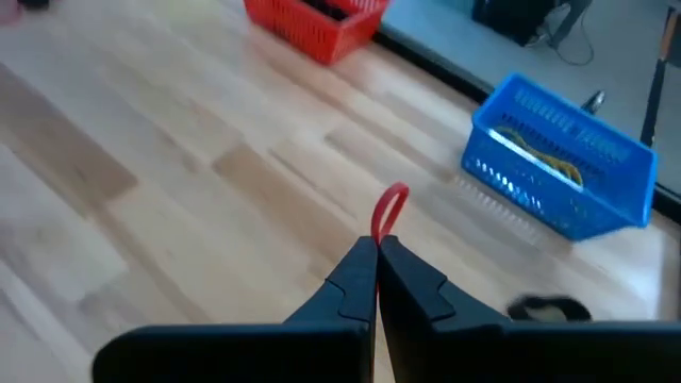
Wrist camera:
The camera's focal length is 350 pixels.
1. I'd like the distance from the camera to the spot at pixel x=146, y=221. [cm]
The depth is 23.8 cm.
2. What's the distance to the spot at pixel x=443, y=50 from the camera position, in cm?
217.0 cm or so.
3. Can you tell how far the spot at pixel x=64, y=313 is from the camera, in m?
0.196 m from the camera.
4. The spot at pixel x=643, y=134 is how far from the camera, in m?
Roughly 2.075 m from the viewpoint.
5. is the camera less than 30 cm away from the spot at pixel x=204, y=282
yes
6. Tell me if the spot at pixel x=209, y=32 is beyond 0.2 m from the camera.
yes
